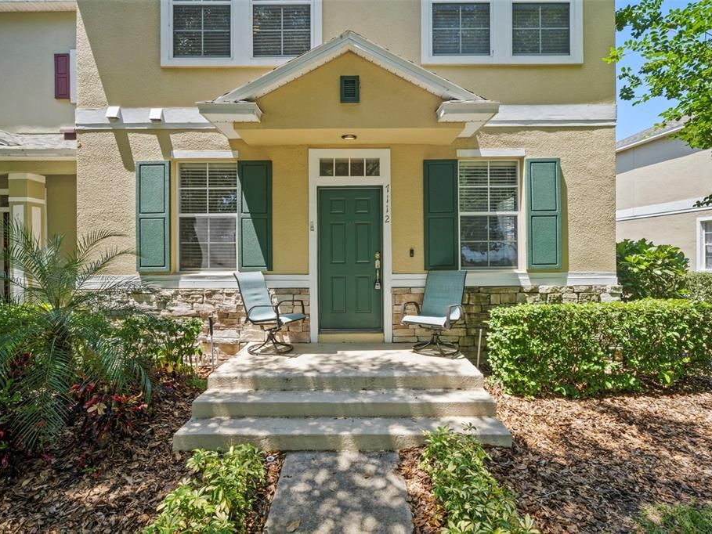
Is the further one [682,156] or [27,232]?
[682,156]

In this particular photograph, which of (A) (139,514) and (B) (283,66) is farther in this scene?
(B) (283,66)

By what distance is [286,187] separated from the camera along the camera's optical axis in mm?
5665

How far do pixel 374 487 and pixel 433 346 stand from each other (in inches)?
107

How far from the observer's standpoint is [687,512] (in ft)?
9.18

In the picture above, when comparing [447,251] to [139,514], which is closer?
[139,514]

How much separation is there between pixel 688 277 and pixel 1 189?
16.6 meters

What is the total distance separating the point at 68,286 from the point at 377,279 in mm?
3646

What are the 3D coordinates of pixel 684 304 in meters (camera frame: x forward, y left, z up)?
(4.88, -4.01, -0.45)

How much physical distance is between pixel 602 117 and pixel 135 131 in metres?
6.80

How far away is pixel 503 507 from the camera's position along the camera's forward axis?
249cm

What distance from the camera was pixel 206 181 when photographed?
5817 mm

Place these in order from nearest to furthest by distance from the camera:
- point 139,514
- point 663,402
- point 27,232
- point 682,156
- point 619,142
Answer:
point 139,514
point 27,232
point 663,402
point 682,156
point 619,142

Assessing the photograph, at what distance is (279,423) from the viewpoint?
3676 millimetres

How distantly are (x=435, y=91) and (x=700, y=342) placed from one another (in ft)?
14.3

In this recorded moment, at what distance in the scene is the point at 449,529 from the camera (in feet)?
7.87

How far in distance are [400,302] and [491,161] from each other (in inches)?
98.0

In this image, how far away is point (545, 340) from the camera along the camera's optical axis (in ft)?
15.0

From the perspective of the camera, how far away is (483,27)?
580cm

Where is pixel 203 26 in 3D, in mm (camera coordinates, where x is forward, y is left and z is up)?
(5704, 2234, 3520)

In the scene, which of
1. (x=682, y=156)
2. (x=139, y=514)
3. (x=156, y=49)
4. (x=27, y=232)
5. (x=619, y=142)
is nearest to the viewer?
(x=139, y=514)

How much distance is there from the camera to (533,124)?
227 inches

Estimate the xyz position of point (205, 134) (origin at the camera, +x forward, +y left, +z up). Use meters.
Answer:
(5.68, 2.19, 1.93)
